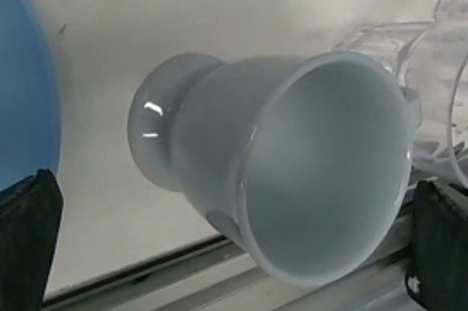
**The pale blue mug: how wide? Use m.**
0.080

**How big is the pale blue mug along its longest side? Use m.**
0.119

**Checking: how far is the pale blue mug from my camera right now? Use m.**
0.295

